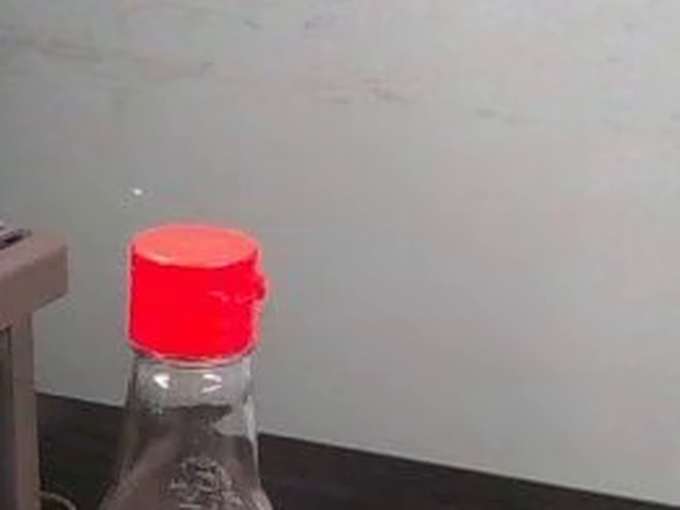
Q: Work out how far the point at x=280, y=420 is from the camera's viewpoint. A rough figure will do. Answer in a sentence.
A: That's 85 cm.
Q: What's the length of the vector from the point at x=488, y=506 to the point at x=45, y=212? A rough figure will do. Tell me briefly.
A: Around 51 cm.
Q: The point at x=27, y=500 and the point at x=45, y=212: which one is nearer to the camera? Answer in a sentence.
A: It looks like the point at x=27, y=500 is nearer.
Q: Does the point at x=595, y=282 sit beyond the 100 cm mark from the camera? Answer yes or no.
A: no
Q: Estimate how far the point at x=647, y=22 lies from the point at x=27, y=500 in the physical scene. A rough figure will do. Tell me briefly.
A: Looks like 59 cm.
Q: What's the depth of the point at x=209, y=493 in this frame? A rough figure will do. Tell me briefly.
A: Somewhere near 23 cm.
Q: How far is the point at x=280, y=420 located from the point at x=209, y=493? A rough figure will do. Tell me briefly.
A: approx 63 cm
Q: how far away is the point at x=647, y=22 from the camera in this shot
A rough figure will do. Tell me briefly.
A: 72 cm or so.
